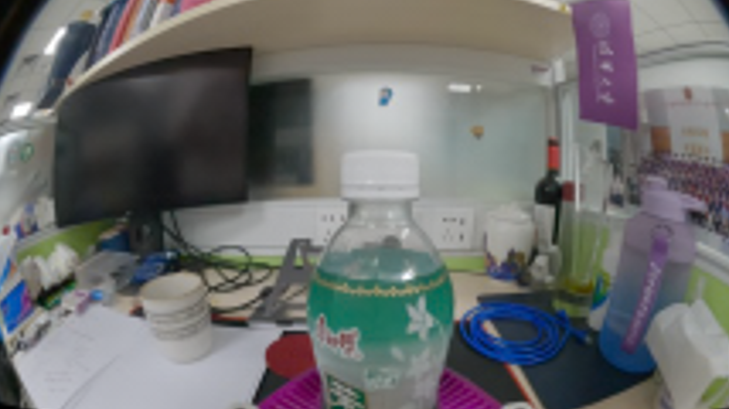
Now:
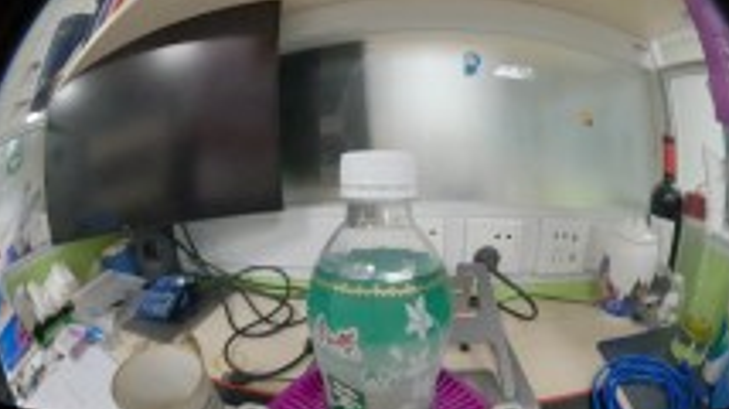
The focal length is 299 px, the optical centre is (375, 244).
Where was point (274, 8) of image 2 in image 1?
[247, 54]
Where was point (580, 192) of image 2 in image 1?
[471, 188]
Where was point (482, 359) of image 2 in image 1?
hidden
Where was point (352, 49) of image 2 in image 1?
[302, 84]
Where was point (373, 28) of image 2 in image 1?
[316, 69]
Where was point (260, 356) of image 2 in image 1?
[226, 300]
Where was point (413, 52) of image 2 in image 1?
[344, 88]
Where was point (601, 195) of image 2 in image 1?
[490, 191]
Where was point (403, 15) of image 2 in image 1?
[338, 59]
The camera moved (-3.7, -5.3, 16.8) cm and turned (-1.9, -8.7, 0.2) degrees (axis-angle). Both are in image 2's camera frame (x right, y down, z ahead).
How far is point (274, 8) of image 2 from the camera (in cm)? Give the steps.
Same point in image 1: (247, 54)
Lens distortion: too large to triangulate
Estimated depth ≈ 29.4 cm
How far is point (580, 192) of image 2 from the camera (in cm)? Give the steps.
Same point in image 1: (471, 188)
Lens distortion: too large to triangulate
Estimated depth ≈ 38.2 cm
